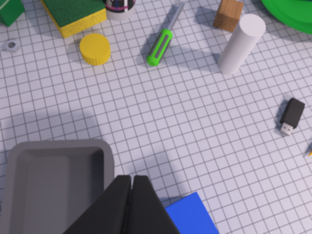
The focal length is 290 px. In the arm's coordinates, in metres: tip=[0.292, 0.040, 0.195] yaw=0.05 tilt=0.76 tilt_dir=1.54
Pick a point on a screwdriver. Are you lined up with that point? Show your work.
Screwdriver: at (163, 40)
Going straight down, the gripper lands at: (131, 205)
Error right in the image ≈ 0.029 m
Error up in the image ≈ 0.192 m
Image right, in the arm's axes = (cos(yaw), sin(yaw)) = (cos(0.05), sin(0.05)) = (0.999, 0.050)
Image up, in the arm's axes = (-sin(yaw), cos(yaw)) = (-0.050, 0.999)
Move = error right · image right + error up · image up = 0.029 · (0.999, 0.050) + 0.192 · (-0.050, 0.999) = (0.019, 0.193) m
Target = tip + move = (0.292, 0.040) + (0.019, 0.193) = (0.311, 0.233) m
Distance to move = √(0.019² + 0.193²) = 0.194 m
Lined up (within 0.02 m)? 0.194 ≥ 0.02, so no
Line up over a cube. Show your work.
Cube: at (191, 216)
Going straight down, the gripper lands at: (131, 205)
Error right in the image ≈ 0.053 m
Error up in the image ≈ -0.010 m
Image right, in the arm's axes = (cos(yaw), sin(yaw)) = (cos(0.05), sin(0.05)) = (0.999, 0.050)
Image up, in the arm's axes = (-sin(yaw), cos(yaw)) = (-0.050, 0.999)
Move = error right · image right + error up · image up = 0.053 · (0.999, 0.050) + (-0.010) · (-0.050, 0.999) = (0.053, -0.007) m
Target = tip + move = (0.292, 0.040) + (0.053, -0.007) = (0.345, 0.033) m
Distance to move = √(0.053² + (-0.007)²) = 0.053 m
Lined up before the move (within 0.02 m)? 0.053 ≥ 0.02, so no
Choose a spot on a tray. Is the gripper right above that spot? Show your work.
Tray: at (53, 183)
Going straight down, the gripper lands at: (131, 205)
Error right in the image ≈ -0.081 m
Error up in the image ≈ 0.019 m
Image right, in the arm's axes = (cos(yaw), sin(yaw)) = (cos(0.05), sin(0.05)) = (0.999, 0.050)
Image up, in the arm's axes = (-sin(yaw), cos(yaw)) = (-0.050, 0.999)
Move = error right · image right + error up · image up = -0.081 · (0.999, 0.050) + 0.019 · (-0.050, 0.999) = (-0.082, 0.015) m
Target = tip + move = (0.292, 0.040) + (-0.082, 0.015) = (0.210, 0.055) m
Distance to move = √((-0.082)² + 0.015²) = 0.083 m
Lined up (within 0.02 m)? 0.083 ≥ 0.02, so no
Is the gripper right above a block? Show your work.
Block: at (228, 14)
Going straight down, the gripper lands at: (131, 205)
Error right in the image ≈ 0.109 m
Error up in the image ≈ 0.228 m
Image right, in the arm's axes = (cos(yaw), sin(yaw)) = (cos(0.05), sin(0.05)) = (0.999, 0.050)
Image up, in the arm's axes = (-sin(yaw), cos(yaw)) = (-0.050, 0.999)
Move = error right · image right + error up · image up = 0.109 · (0.999, 0.050) + 0.228 · (-0.050, 0.999) = (0.097, 0.233) m
Target = tip + move = (0.292, 0.040) + (0.097, 0.233) = (0.389, 0.273) m
Distance to move = √(0.097² + 0.233²) = 0.252 m
Lined up (within 0.02 m)? 0.252 ≥ 0.02, so no
